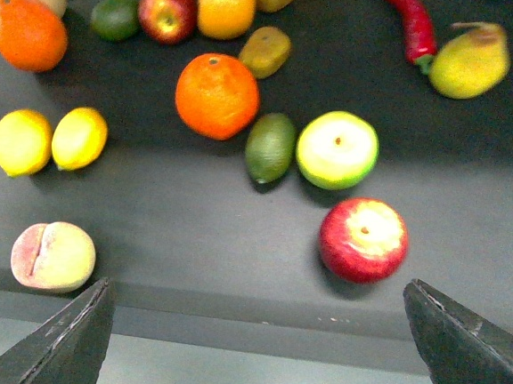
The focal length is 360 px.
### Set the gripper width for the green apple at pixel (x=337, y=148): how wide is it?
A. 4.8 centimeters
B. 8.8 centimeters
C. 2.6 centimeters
B

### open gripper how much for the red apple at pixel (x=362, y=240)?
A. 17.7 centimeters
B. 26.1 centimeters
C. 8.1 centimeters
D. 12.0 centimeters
C

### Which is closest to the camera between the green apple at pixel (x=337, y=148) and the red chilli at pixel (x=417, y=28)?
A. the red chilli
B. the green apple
B

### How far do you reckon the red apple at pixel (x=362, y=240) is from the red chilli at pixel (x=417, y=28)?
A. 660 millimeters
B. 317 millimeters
B

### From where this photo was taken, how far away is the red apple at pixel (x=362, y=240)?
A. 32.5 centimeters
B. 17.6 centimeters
A

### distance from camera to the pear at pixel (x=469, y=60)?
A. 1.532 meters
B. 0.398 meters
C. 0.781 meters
B

